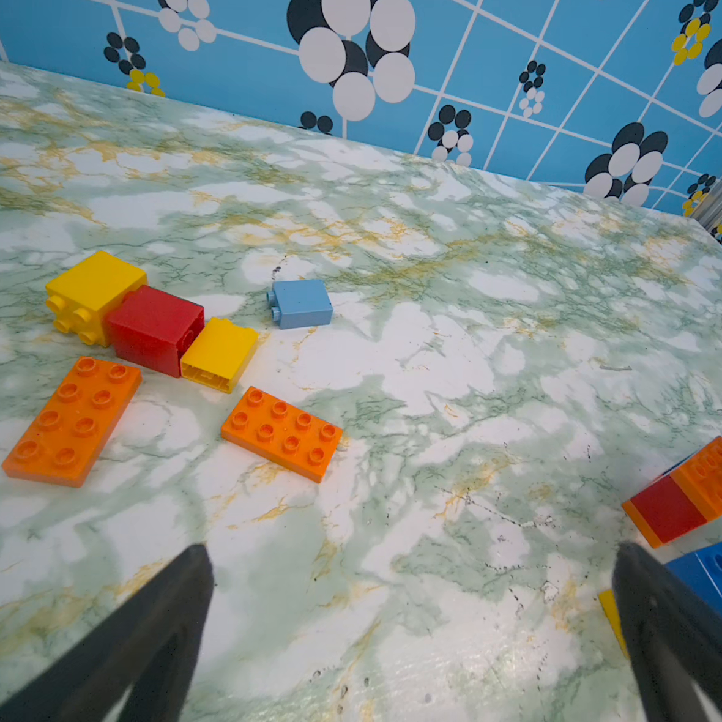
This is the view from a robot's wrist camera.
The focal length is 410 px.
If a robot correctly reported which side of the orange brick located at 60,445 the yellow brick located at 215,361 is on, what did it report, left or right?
Right.

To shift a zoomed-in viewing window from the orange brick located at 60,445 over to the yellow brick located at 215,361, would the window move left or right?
Right.

